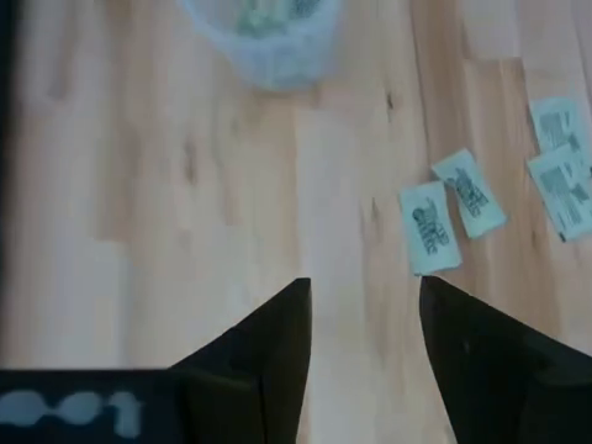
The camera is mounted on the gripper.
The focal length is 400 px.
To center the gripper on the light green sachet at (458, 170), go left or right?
right
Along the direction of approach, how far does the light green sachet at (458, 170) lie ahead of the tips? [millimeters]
185
